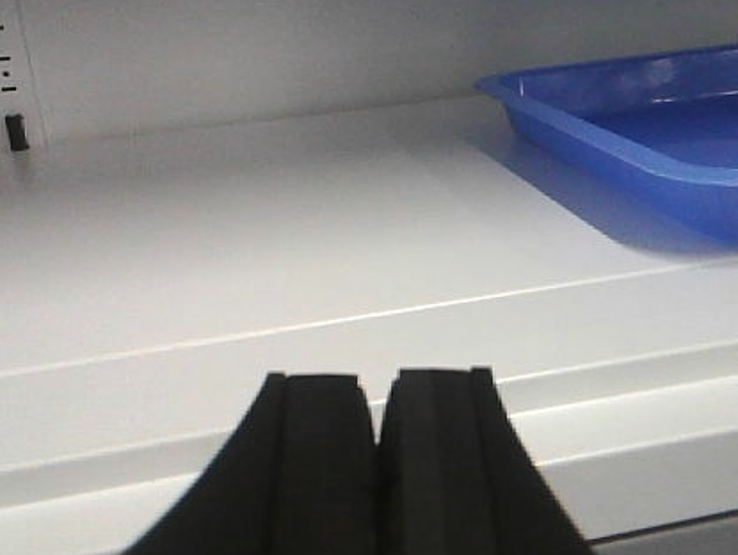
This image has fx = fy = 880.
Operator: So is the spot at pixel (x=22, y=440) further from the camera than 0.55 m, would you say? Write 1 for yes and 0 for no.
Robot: 0
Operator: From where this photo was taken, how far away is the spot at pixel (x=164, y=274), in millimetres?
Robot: 339
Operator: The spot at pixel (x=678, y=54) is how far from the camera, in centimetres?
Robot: 52.8
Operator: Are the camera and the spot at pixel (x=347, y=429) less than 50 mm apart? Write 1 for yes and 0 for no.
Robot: 0
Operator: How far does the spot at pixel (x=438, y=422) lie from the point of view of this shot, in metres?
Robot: 0.102
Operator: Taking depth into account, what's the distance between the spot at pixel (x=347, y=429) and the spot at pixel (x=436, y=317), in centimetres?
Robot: 17.7
